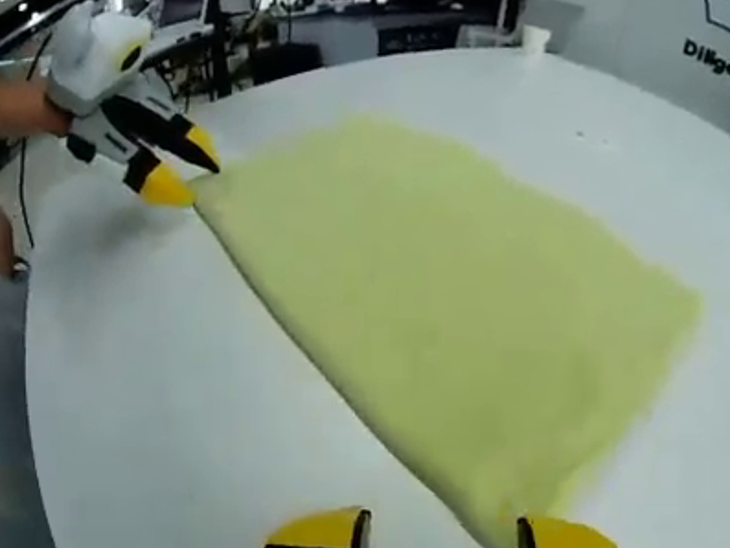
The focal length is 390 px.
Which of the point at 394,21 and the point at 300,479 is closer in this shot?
the point at 300,479

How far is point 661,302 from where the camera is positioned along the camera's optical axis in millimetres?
192

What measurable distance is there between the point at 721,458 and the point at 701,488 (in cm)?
2.4

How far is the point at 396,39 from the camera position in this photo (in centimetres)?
195.5

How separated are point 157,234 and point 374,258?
0.186 m

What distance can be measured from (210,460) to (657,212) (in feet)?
1.252

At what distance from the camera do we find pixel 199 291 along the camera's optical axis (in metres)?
0.231

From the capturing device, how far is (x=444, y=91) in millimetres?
510

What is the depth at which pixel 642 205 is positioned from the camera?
0.284 m

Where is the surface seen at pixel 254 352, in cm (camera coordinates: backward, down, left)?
(-19.2, 3.8, 5.8)

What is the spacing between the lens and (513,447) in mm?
141

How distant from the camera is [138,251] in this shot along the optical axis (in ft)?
0.900

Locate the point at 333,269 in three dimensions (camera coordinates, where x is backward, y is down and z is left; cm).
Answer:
(-23.1, -0.3, 1.9)

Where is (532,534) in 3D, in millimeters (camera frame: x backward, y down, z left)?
(-77, 67, -41)

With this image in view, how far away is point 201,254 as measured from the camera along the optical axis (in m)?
0.258

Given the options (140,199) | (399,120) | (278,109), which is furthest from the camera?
(278,109)

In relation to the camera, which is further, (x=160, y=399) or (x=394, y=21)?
(x=394, y=21)

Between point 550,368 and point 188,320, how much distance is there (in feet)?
0.656

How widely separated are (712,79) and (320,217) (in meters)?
2.575

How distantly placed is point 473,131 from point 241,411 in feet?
1.153

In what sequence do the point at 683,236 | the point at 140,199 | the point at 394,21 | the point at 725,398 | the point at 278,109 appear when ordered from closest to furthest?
the point at 725,398 < the point at 683,236 < the point at 140,199 < the point at 278,109 < the point at 394,21

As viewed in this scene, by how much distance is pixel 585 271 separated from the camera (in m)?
0.213

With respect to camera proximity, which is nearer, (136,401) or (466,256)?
(136,401)
